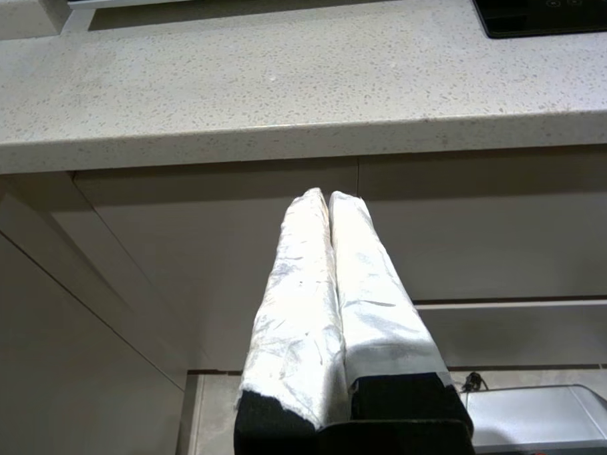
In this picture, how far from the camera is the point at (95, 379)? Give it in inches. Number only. 23.3
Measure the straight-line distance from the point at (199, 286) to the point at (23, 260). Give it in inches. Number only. 9.2
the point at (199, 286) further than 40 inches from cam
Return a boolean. False
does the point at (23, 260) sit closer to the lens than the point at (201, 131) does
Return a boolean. False
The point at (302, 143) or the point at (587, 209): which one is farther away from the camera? point at (587, 209)
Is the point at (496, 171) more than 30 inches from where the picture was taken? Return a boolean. False
